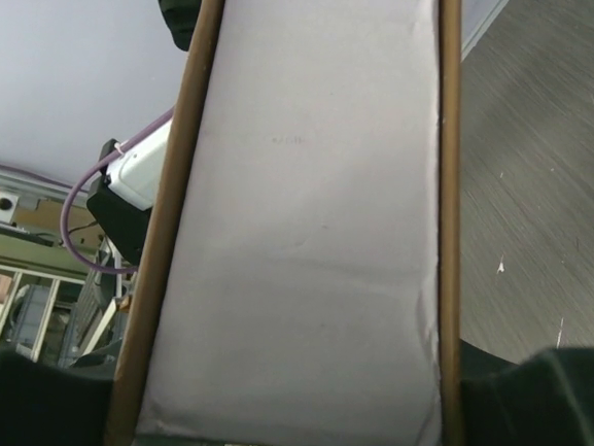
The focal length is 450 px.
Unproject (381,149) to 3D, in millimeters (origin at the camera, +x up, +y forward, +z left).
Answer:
(16, 99, -19)

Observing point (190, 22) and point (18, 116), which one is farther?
point (18, 116)

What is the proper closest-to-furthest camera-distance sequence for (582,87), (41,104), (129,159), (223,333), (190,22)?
(223,333)
(190,22)
(129,159)
(582,87)
(41,104)

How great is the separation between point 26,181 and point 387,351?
86.2cm

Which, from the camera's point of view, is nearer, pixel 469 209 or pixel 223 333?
pixel 223 333

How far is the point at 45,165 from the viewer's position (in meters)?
0.791

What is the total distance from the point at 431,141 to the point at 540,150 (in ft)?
1.648

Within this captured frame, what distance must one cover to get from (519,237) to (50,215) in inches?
30.72

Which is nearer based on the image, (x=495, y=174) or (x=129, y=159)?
(x=129, y=159)

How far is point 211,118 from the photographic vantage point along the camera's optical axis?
0.103m

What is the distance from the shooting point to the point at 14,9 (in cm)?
62.2

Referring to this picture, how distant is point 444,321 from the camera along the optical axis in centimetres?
9.0

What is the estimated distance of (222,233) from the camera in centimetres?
9.7

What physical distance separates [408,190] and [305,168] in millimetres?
23

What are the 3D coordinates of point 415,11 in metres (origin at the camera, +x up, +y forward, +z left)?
(0.051, 0.106, -0.029)

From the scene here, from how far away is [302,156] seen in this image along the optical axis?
10.0cm

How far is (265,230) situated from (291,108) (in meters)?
0.029

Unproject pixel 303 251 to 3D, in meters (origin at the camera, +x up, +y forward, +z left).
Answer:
(-0.006, 0.095, -0.001)

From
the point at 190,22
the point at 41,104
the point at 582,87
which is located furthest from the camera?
the point at 41,104

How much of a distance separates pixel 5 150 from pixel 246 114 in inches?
32.54

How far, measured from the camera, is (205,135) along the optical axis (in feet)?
0.334

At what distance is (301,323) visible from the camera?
0.092 meters

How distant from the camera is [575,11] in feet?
1.729
